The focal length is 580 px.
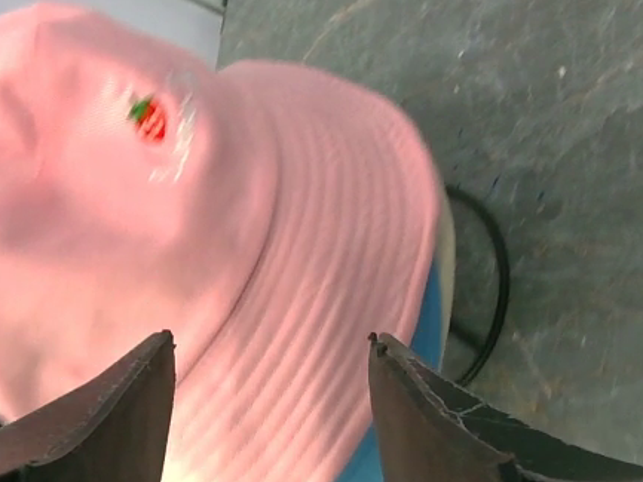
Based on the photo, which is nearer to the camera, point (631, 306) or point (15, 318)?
point (15, 318)

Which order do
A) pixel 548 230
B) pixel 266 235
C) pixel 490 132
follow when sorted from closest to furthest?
pixel 266 235
pixel 548 230
pixel 490 132

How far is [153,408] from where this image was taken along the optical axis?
4.68 inches

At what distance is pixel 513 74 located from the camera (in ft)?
1.152

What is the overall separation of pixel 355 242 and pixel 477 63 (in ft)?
0.722

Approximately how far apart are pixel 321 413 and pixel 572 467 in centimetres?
12.1

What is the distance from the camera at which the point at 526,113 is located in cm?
33.7

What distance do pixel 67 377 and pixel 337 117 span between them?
148 mm

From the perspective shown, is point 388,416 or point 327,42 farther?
point 327,42

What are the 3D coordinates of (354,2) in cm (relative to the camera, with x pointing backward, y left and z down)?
(-50.0, -2.6, -19.8)

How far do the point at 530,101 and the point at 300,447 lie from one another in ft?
0.802

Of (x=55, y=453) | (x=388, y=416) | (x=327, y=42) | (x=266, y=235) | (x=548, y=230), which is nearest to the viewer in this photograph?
(x=55, y=453)

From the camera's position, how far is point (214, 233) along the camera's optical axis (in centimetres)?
18.9

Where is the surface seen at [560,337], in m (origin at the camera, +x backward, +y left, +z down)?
(-0.289, -0.117, 0.048)

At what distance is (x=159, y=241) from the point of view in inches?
7.15

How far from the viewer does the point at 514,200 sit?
1.084ft

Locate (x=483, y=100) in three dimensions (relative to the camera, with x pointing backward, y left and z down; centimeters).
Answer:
(-36.5, -9.7, -8.4)

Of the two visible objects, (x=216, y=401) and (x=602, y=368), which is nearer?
(x=216, y=401)

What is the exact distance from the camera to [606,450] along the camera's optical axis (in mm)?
260

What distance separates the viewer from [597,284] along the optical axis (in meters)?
0.282

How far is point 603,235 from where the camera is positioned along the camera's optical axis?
286 mm

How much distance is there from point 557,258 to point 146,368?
9.58 inches

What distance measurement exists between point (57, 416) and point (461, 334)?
0.914 feet
